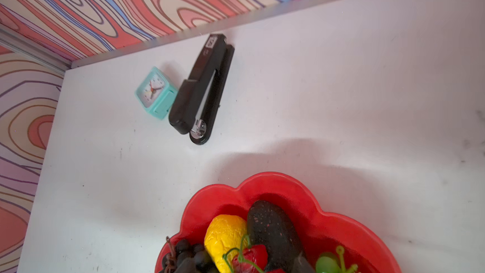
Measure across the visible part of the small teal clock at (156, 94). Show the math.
Physical span ≈ 6.0 cm
Edges: (145, 110), (168, 79)
Apparent span = √((168 - 145)² + (110 - 79)²) = 39 px
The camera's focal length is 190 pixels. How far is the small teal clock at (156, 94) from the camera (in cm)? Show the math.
Depth = focal length · physical span / apparent span = 190 · 6.0 / 39 = 29.2 cm
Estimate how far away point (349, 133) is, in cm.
21.2
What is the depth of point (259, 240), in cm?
18.0
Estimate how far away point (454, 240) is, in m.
0.17
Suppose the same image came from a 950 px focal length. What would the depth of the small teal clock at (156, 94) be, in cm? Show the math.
Depth = focal length · physical span / apparent span = 950 · 6.0 / 39 = 146.2 cm
